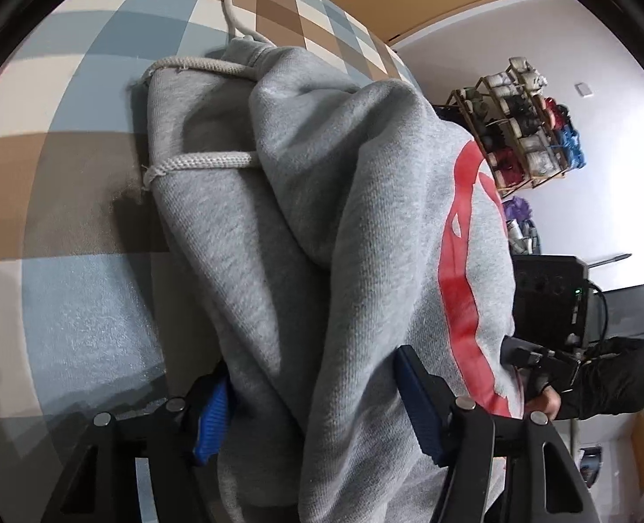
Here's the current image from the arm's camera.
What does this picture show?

A grey garment with a red print and pale cords lies on a checked tablecloth, with black gripper jaws around it.

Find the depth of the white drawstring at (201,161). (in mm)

roughly 100 millimeters

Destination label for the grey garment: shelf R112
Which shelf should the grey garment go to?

The grey garment should go to shelf R112.

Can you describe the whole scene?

A crumpled grey garment with a red print and pale cords lies on a table covered with a brown, blue and cream checked cloth. Black gripper jaws with blue inner pads reach in from the bottom edge. In the background are a pale wall, a rack holding colourful items, some black equipment and part of a person's hand.

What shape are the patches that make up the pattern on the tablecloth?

Squares and rectangles

